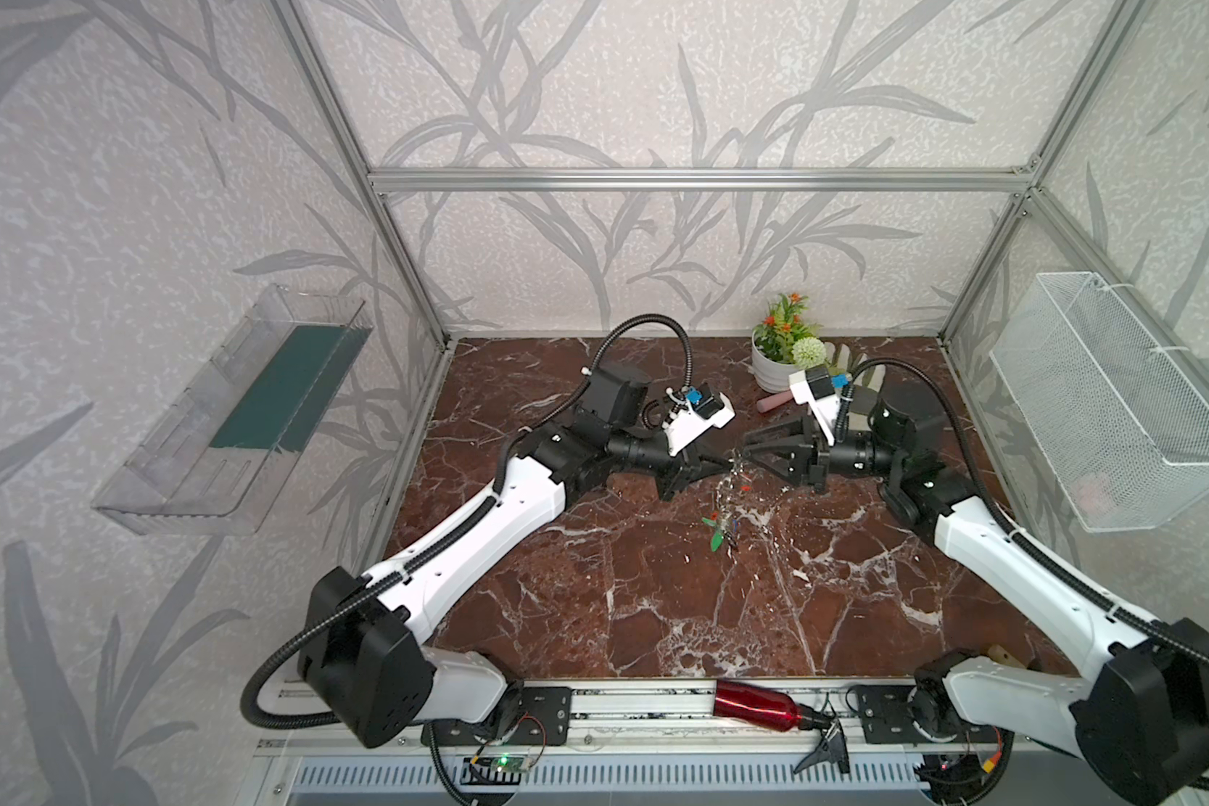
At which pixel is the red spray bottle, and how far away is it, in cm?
(753, 705), 72.7 cm
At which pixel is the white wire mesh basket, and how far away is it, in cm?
(1125, 450), 78.1 cm
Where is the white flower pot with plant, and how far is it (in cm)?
(783, 344), 103.0 cm
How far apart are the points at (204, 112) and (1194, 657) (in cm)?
114.1
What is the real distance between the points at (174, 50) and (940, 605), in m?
1.270
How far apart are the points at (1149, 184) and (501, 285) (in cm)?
114.1
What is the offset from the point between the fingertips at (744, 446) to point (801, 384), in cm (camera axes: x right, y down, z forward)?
5.8, -8.1, -6.7
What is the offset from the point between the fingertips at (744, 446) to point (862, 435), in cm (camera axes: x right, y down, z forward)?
14.4, -1.6, -2.3
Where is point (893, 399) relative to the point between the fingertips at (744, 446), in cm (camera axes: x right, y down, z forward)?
15.5, -6.4, -9.0
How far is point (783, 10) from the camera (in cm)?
79.4
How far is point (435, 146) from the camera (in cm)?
94.2
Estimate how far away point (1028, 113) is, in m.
0.905
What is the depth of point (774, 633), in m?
0.825
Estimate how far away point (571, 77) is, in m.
0.859
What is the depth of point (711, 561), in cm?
89.8
